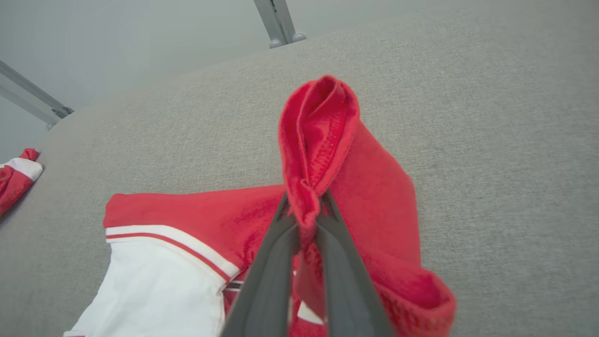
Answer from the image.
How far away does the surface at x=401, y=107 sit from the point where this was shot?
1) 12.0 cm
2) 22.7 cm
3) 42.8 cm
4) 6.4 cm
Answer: 2
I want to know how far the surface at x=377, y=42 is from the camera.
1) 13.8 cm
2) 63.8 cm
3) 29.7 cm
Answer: 3
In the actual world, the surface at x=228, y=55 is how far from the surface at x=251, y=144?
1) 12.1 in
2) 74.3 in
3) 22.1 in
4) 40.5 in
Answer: 3
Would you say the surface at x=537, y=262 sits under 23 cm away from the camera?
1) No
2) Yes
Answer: 2
